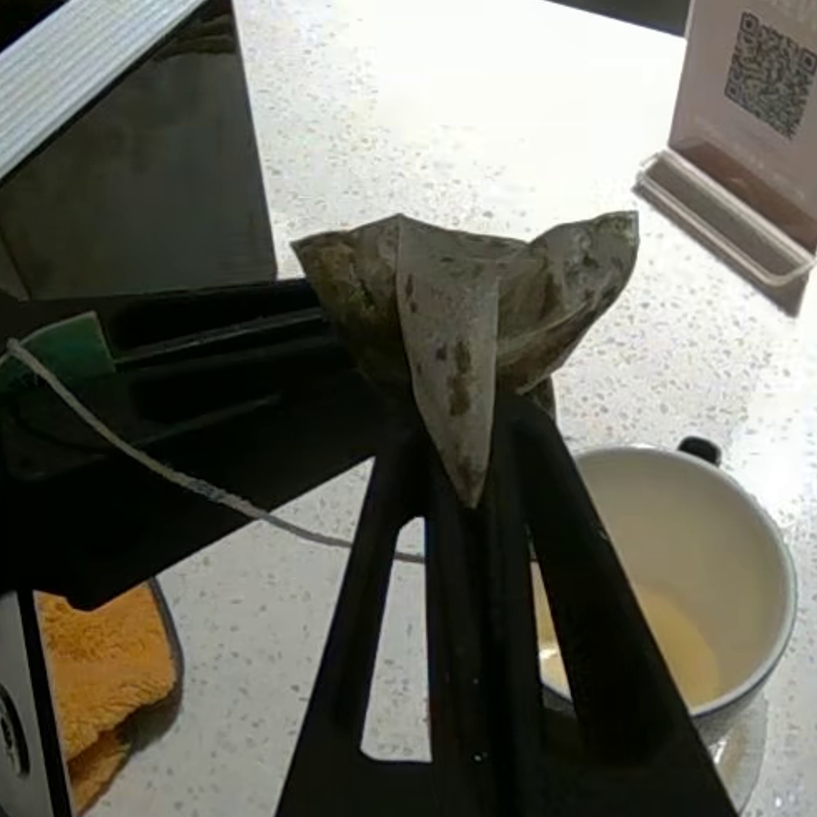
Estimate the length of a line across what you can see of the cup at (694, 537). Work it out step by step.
True span ≈ 8.1 cm
Edges: (654, 447), (762, 687)
Span in the image = √((762 - 654)² + (687 - 447)²) = 263 px
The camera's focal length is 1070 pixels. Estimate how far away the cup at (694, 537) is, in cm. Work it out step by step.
Distance from the camera = focal length · true span / span in the image = 1070 · 8.1 / 263 = 33.0 cm
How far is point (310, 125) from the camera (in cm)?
58.7
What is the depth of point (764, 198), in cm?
50.4
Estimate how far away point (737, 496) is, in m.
0.322
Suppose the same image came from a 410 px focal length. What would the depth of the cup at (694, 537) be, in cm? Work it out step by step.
Distance from the camera = focal length · true span / span in the image = 410 · 8.1 / 263 = 12.6 cm
